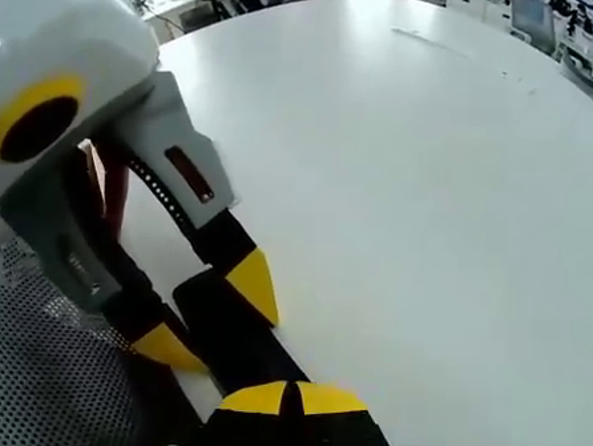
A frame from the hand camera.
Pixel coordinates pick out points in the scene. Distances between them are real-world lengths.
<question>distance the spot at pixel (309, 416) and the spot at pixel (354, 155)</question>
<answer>215 mm</answer>
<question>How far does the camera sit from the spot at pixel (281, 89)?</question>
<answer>334 mm</answer>
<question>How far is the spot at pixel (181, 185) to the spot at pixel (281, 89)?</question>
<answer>276 mm</answer>
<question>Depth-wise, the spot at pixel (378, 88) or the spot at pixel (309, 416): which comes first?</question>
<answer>the spot at pixel (309, 416)</answer>
